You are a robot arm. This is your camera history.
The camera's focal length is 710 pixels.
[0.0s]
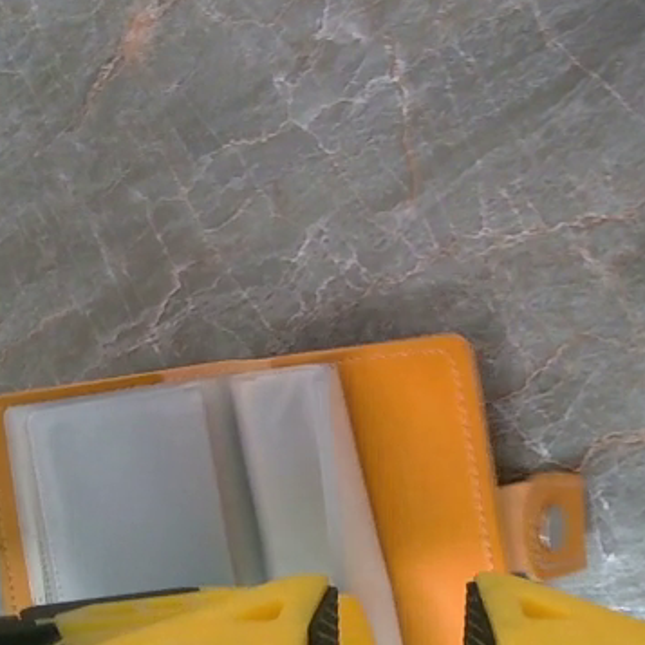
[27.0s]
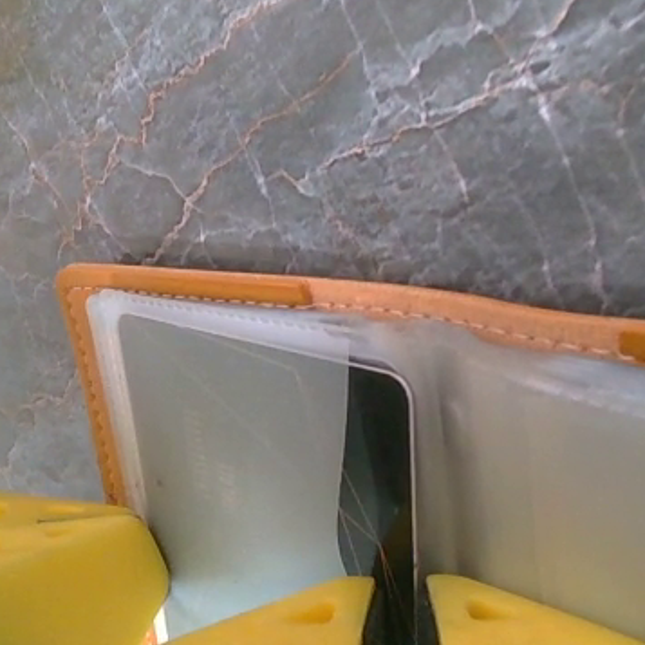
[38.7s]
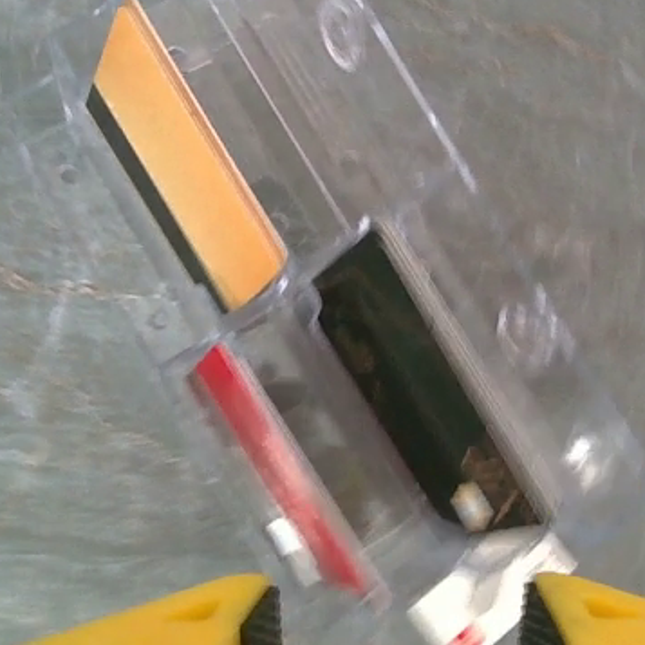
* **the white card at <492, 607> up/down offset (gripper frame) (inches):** 5 down
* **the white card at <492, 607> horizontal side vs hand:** right
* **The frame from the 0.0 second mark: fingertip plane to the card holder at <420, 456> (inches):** 3
